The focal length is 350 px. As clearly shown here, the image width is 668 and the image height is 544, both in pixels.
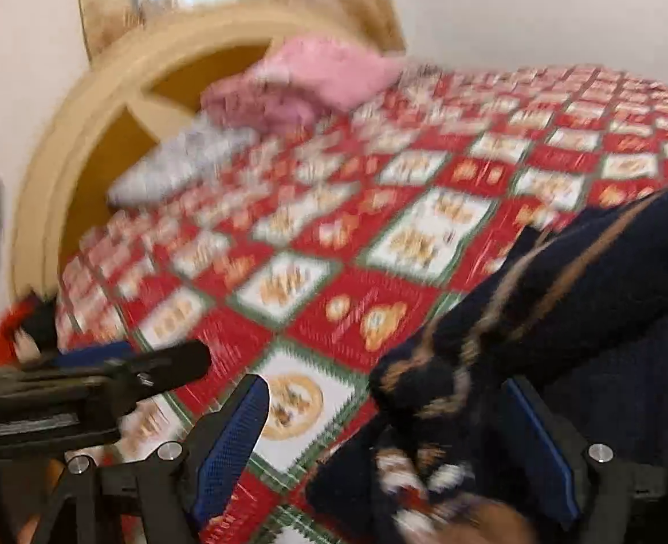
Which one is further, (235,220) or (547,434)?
(235,220)

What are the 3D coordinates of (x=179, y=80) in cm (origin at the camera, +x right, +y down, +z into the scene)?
(-54.2, -64.0, 98.4)

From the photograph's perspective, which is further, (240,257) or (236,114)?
(236,114)

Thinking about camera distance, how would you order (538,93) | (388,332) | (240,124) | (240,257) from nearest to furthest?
(388,332) < (240,257) < (538,93) < (240,124)

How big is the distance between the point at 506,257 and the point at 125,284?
0.52 metres

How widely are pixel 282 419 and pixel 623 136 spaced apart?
600 millimetres

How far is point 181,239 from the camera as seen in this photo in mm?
531

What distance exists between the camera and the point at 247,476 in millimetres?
187

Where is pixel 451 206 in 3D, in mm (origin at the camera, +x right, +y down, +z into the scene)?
(126, -71, 361)

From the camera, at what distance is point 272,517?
160 mm

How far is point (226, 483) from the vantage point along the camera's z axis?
0.241ft

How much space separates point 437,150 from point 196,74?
0.97 m

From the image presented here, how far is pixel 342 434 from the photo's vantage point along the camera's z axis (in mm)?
194

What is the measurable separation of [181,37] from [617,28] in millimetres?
2034

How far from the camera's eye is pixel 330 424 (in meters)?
0.20

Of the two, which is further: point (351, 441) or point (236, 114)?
point (236, 114)

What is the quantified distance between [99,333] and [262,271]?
26.7 cm

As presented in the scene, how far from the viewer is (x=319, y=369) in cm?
24.0

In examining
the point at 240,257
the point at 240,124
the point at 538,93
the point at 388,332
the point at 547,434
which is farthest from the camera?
the point at 240,124

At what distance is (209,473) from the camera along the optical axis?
0.216ft

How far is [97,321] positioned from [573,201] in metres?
0.64

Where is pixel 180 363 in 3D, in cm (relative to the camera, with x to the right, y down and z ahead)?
(-6.5, 3.7, 13.4)

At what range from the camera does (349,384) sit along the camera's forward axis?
0.22 meters
